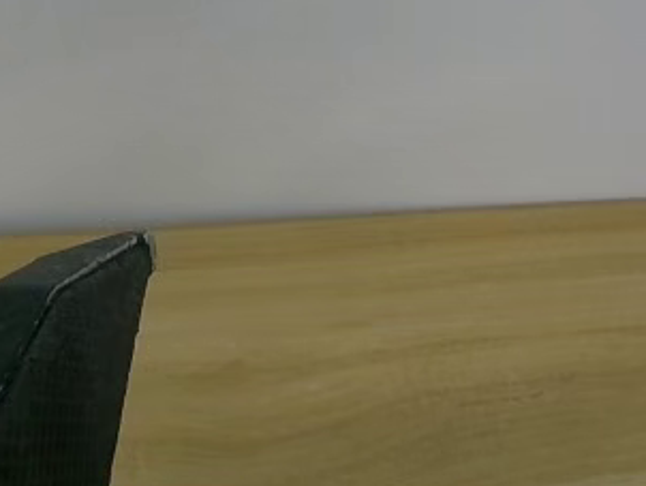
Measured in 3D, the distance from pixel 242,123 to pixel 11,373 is 0.19 m.
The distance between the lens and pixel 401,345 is 0.24 m.
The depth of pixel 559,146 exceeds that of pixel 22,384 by 0.21 m.
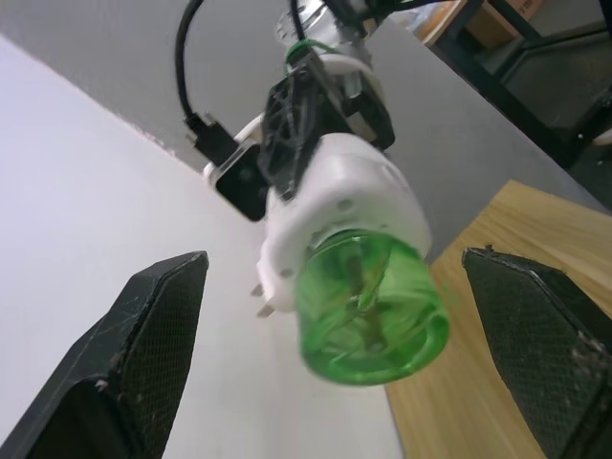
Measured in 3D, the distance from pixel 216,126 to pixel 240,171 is 0.03 m.
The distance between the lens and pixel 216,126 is 0.22 m.
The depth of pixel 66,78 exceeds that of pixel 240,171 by 0.36 m.
